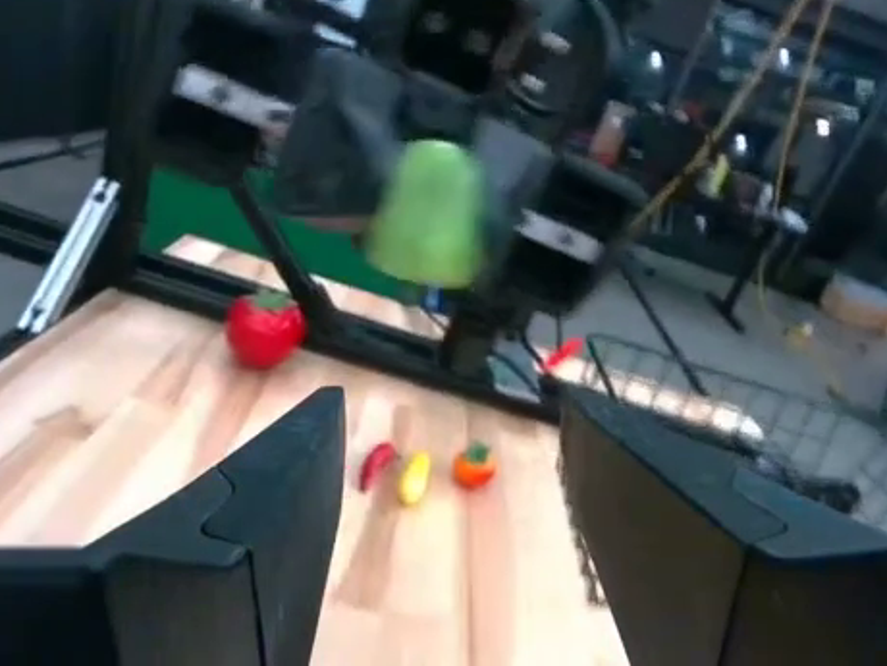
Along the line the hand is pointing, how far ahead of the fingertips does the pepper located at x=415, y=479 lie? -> 30.3 centimetres
